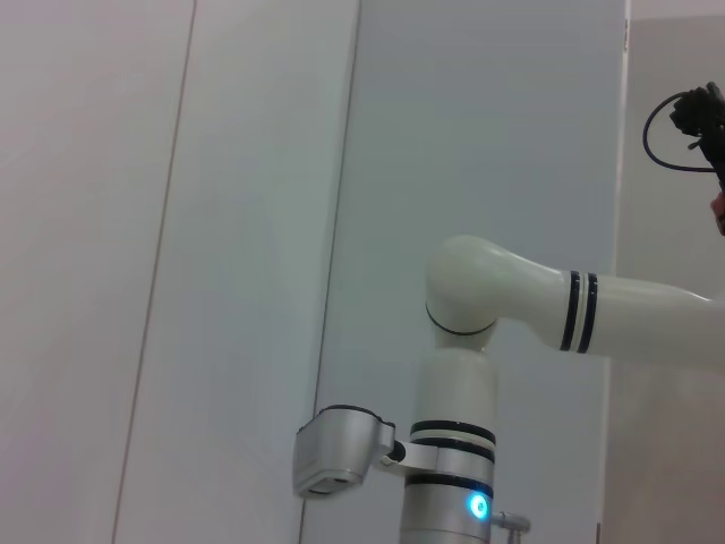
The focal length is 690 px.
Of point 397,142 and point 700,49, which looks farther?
point 700,49

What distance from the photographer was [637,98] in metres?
1.916

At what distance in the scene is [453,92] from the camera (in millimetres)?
999

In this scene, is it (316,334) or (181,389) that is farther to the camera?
(316,334)

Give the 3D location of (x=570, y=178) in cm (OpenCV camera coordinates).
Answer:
(28.7, -12.9, 92.4)

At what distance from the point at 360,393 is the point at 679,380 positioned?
1153 millimetres

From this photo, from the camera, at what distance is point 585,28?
37.30 inches

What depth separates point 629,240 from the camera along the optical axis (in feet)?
6.109

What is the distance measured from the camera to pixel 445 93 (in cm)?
100.3

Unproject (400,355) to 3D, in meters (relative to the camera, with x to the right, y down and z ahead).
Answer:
(0.064, 0.113, 0.971)

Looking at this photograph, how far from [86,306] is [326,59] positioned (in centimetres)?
55.0

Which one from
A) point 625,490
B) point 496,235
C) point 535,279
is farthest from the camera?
point 625,490

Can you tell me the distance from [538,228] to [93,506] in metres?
0.632

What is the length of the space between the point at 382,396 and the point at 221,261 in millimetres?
340

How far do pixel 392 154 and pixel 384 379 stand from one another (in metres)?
0.329

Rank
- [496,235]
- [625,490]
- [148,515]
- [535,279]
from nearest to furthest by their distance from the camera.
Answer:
[535,279] → [148,515] → [496,235] → [625,490]

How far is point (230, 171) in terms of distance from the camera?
0.763 m

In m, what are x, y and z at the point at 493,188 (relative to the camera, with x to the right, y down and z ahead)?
(0.192, -0.120, 0.958)

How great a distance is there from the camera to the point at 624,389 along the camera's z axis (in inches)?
71.69

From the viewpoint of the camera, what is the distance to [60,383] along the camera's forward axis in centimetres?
55.6

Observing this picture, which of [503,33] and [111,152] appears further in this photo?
[503,33]

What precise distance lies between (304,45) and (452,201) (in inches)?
11.47

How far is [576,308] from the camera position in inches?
22.41
